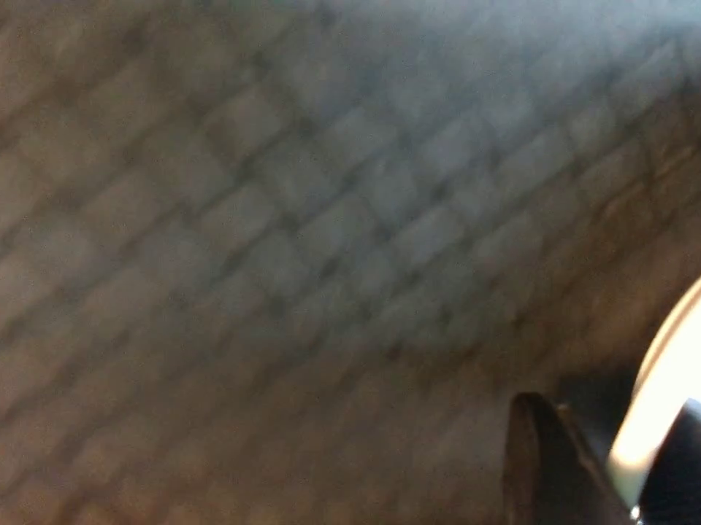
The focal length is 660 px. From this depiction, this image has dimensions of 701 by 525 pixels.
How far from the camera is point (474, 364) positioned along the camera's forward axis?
11.5cm

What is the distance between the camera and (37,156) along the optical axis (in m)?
0.084

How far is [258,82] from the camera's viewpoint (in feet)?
0.282

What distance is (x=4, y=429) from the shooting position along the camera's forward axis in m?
0.099

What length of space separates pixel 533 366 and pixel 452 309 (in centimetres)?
2.2

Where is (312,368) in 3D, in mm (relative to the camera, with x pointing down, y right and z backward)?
(17, -6, -107)

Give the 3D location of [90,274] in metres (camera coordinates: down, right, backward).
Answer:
(0.002, -0.036, -0.092)

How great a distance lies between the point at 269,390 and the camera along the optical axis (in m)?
0.107

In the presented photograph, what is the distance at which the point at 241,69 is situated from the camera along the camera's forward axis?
0.279 feet

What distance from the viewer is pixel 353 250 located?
99mm

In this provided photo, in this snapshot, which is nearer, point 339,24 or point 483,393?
point 339,24

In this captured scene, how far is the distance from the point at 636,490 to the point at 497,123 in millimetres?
56

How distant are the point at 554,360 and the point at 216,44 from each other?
0.078m

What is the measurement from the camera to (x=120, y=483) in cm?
10.8

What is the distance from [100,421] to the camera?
0.336 ft

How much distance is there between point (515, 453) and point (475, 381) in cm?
2.1

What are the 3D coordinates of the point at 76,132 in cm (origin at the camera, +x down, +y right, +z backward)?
(-1.6, -3.4, -8.4)

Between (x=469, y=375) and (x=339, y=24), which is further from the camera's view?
(x=469, y=375)

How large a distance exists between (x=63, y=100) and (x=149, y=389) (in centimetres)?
4.4

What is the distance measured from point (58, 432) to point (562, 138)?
0.289 feet
